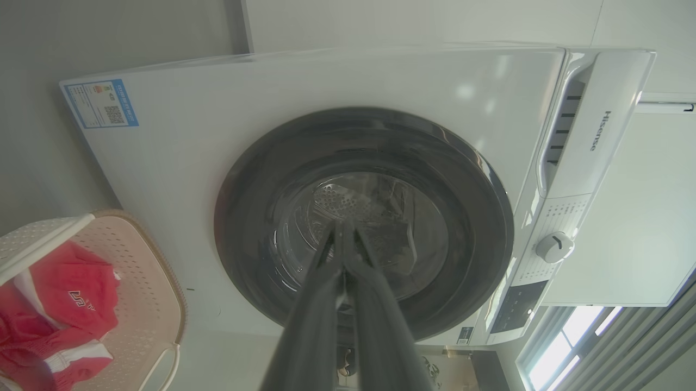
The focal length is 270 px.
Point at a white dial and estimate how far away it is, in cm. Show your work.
Position in the image: (553, 247)
Edge pixels: (543, 259), (566, 235)
Size in the image = √((566 - 543)² + (259 - 235)²) = 33 px
Actual size ≈ 5.5 cm
Depth = focal length × actual size / size in the image = 270 × 5.5 / 33 = 45.0 cm
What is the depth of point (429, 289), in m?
0.478
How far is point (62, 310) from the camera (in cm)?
33.6
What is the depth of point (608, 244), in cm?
48.1
